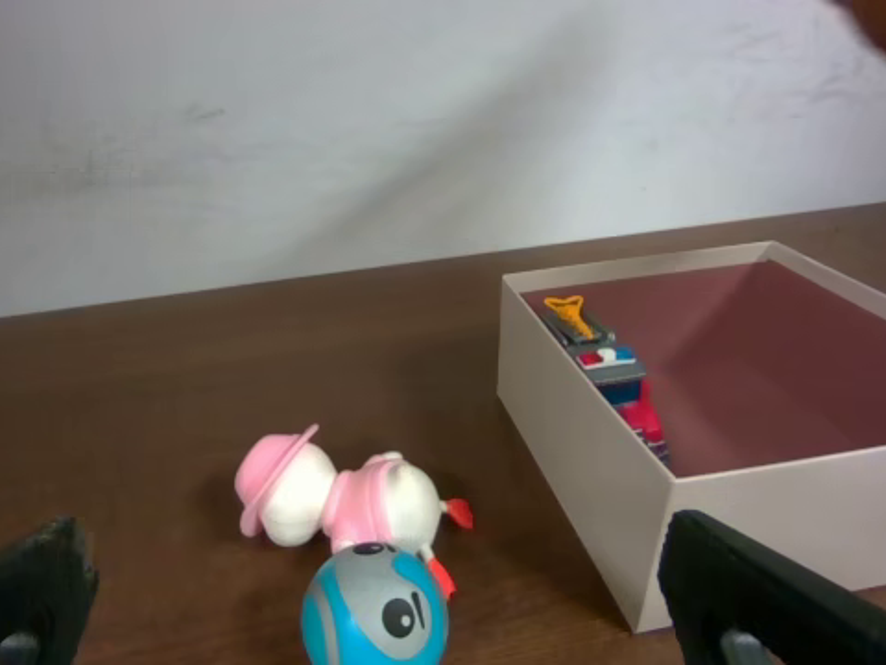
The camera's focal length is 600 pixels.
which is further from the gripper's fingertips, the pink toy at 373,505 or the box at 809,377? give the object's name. The box.
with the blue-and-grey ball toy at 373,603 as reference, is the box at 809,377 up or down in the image Up.
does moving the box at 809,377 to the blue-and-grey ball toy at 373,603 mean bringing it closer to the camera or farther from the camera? Closer.
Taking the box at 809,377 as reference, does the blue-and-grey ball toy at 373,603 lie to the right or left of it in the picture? Left.
